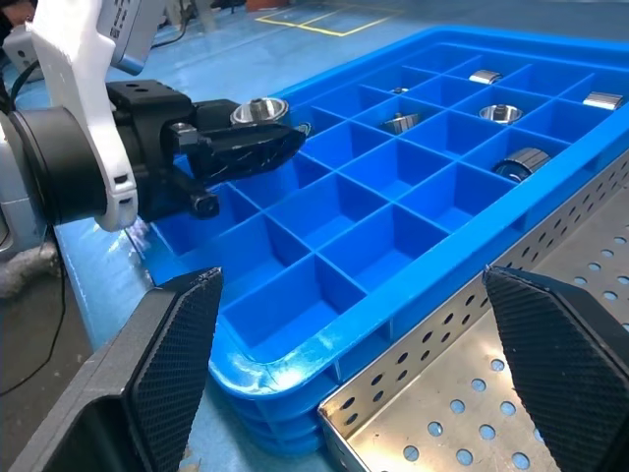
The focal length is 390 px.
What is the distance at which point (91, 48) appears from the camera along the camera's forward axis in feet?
0.476

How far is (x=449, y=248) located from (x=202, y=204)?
109 mm

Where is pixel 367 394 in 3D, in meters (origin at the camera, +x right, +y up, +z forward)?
(0.024, -0.065, 0.159)

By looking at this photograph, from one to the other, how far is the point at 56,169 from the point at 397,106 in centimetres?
26.4

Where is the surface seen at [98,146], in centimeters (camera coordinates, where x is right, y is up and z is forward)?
(-8.5, 3.6, 15.6)

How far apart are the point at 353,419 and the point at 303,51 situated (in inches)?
24.16

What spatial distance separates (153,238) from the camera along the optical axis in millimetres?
199

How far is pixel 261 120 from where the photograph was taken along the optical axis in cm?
21.4

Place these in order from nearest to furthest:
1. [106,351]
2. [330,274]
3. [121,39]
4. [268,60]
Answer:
[106,351], [121,39], [330,274], [268,60]

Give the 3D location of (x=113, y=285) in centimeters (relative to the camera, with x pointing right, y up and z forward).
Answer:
(-13.8, -3.5, 27.3)

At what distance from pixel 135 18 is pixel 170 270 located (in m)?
0.107

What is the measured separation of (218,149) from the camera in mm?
182

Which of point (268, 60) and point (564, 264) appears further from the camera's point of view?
point (268, 60)

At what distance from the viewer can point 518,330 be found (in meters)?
0.088

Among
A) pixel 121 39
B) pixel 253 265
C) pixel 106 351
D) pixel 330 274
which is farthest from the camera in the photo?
pixel 253 265

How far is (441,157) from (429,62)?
195mm

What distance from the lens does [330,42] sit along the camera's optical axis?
65.5 centimetres

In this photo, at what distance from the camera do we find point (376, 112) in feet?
1.063

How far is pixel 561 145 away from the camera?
23.3 cm

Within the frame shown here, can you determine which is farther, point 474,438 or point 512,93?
point 512,93

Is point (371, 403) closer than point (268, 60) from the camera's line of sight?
Yes

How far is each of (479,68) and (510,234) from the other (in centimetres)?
24.5

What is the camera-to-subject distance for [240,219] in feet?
0.864
